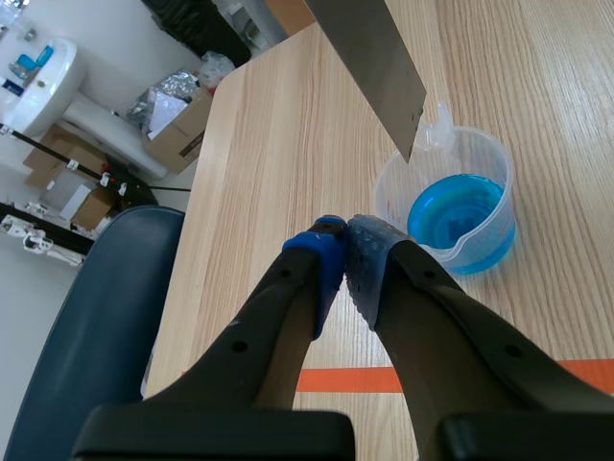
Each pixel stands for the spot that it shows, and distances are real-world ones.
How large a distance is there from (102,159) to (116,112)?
28.0cm

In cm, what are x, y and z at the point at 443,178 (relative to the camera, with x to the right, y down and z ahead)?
(10.8, -4.8, 30.5)

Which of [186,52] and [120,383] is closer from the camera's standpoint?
[120,383]

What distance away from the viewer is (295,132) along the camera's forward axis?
0.505 meters

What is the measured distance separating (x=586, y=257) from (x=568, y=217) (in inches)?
1.33

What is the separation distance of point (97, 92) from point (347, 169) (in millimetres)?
2100

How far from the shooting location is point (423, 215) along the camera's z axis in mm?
313

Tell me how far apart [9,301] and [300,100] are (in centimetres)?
139.6

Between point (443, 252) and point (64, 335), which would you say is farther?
point (64, 335)

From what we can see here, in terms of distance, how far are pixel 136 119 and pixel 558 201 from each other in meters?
2.248

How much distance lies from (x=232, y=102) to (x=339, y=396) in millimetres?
510

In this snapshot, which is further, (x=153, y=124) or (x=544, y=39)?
(x=153, y=124)

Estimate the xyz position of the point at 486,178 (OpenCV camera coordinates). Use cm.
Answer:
(13.4, -4.5, 28.5)

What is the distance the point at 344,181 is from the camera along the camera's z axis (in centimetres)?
41.9

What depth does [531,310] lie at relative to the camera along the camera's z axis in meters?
0.266

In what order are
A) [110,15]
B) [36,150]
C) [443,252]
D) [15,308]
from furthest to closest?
[36,150], [110,15], [15,308], [443,252]

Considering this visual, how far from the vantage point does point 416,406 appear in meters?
0.091

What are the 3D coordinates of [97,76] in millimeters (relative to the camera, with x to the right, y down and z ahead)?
(-1122, -849, 1968)

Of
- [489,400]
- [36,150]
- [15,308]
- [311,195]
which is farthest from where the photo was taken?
[36,150]

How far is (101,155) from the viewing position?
213.2 centimetres

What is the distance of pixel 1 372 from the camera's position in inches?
47.07

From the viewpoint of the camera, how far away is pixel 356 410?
305mm

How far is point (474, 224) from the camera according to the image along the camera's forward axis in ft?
0.992
